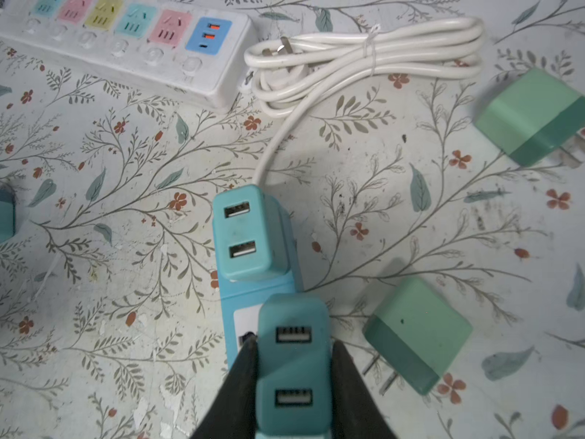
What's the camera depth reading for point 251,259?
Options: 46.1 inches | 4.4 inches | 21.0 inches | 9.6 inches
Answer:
4.4 inches
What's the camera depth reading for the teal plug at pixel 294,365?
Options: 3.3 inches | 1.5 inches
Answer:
3.3 inches
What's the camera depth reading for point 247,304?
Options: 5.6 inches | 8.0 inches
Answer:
5.6 inches
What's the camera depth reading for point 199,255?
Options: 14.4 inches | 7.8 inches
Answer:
7.8 inches
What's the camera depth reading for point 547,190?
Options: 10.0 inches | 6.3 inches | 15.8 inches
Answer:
6.3 inches
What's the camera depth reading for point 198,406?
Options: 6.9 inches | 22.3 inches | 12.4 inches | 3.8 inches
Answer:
6.9 inches
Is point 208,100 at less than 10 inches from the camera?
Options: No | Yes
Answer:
Yes
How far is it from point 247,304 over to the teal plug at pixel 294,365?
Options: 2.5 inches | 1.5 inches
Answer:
2.5 inches
